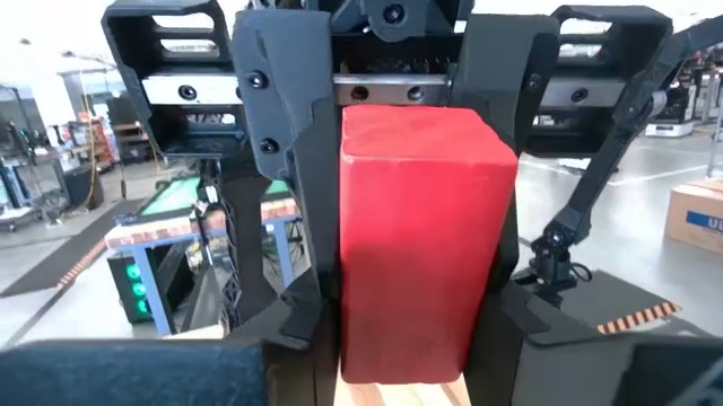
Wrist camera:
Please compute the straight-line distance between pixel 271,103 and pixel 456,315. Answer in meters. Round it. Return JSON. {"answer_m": 0.09}
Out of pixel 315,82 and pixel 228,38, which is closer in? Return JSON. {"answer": "pixel 315,82"}
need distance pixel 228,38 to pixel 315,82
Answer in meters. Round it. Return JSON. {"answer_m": 0.05}
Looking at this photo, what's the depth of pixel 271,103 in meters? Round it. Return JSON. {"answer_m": 0.12}
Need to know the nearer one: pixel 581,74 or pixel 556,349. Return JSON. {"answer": "pixel 556,349"}
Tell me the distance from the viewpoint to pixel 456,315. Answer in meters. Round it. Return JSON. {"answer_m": 0.08}
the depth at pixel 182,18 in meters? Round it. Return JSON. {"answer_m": 0.12}
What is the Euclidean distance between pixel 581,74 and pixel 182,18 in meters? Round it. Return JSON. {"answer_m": 0.14}
